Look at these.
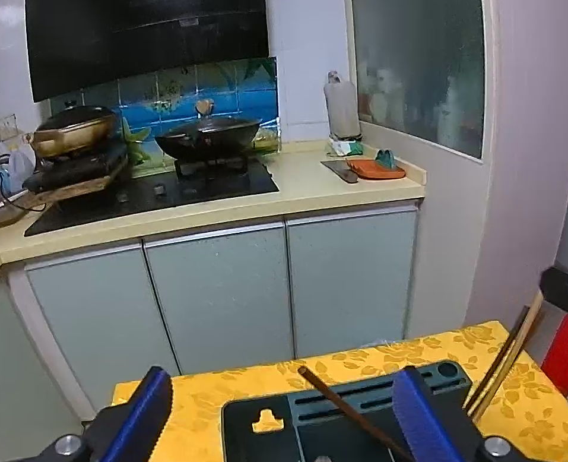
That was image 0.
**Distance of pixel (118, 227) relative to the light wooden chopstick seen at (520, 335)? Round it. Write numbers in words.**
Eighty-six centimetres

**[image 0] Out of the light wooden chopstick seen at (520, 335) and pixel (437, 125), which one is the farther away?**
Pixel (437, 125)

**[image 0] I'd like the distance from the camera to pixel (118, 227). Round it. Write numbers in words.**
Eighty-five centimetres

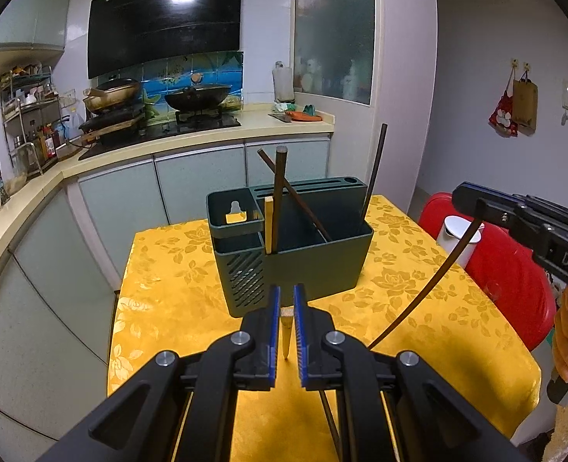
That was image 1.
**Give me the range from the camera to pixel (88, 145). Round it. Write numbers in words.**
Ninety centimetres

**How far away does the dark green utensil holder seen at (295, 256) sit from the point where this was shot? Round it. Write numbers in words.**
Twenty-nine centimetres

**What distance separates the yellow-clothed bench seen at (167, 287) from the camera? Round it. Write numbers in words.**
Thirty-seven centimetres

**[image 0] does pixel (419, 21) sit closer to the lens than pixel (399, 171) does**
Yes

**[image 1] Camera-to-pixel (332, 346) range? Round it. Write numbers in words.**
Seven centimetres

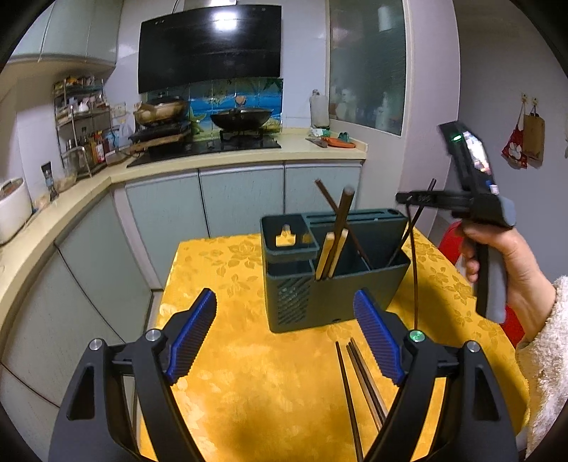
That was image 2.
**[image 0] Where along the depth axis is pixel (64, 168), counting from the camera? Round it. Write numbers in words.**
Ninety-one centimetres

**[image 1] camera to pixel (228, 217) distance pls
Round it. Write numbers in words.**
Fifty-four centimetres

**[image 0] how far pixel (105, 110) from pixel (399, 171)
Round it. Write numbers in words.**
Ninety-two centimetres

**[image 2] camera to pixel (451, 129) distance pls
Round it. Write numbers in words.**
Sixteen centimetres

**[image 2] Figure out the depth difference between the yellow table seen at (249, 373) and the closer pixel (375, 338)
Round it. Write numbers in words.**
Seventeen centimetres

